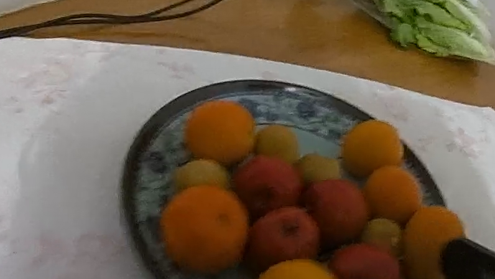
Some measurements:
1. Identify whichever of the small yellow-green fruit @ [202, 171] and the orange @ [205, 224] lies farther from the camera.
The small yellow-green fruit.
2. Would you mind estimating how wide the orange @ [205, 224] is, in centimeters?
3.4 cm.
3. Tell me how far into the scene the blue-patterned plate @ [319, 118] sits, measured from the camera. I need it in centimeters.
24.1 cm.
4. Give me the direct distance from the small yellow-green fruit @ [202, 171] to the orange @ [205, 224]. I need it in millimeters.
38 mm.
